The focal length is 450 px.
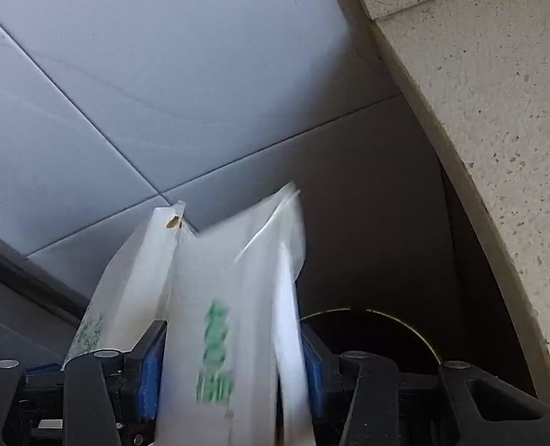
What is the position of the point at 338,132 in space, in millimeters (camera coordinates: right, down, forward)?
(48, -68, 340)

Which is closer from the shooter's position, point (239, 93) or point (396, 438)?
point (396, 438)

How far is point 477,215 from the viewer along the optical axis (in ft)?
0.564

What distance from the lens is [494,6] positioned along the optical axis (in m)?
0.221

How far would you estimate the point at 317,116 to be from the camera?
12.91 inches

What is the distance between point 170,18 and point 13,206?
220 mm

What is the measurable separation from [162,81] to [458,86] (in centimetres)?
18.6

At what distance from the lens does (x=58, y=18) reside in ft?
0.784

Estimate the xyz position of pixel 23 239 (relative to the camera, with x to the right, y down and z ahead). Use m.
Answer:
(-0.233, 0.015, 0.385)

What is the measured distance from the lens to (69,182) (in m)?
0.344

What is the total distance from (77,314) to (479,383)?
0.445 metres

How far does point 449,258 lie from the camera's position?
1.596 feet

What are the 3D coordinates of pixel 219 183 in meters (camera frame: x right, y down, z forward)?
(-0.044, -0.032, 0.368)

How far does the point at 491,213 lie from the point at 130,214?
11.87 inches

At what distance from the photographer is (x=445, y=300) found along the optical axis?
0.561m

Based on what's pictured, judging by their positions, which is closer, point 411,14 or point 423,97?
point 423,97

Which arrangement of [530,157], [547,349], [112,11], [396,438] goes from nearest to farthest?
[396,438]
[547,349]
[530,157]
[112,11]

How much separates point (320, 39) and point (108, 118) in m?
0.154

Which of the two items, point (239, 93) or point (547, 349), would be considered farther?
point (239, 93)

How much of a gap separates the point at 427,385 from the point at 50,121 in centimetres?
30.2

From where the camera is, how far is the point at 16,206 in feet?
1.163

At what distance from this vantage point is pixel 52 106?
288mm

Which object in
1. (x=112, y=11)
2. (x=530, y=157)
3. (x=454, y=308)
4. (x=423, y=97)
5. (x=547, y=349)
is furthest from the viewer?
(x=454, y=308)
